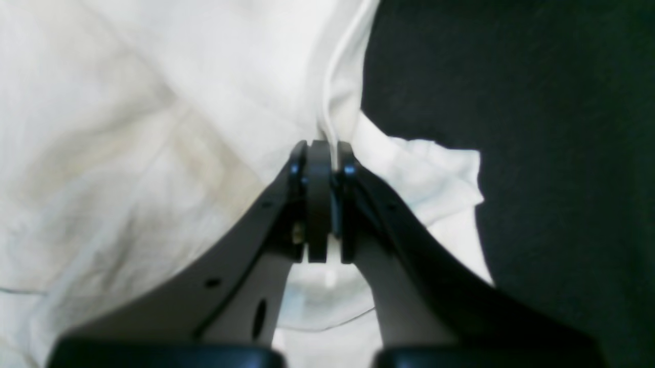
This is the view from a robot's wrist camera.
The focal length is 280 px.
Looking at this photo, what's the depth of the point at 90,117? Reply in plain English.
Roughly 12.5 cm from the viewpoint.
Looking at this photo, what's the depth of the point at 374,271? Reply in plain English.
Roughly 8.2 cm from the viewpoint.
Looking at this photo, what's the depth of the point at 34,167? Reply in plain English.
Roughly 13.0 cm from the viewpoint.
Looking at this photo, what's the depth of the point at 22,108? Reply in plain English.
Roughly 12.9 cm from the viewpoint.
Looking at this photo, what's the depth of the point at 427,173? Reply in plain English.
Roughly 13.8 cm from the viewpoint.
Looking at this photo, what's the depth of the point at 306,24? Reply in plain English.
Roughly 12.0 cm from the viewpoint.
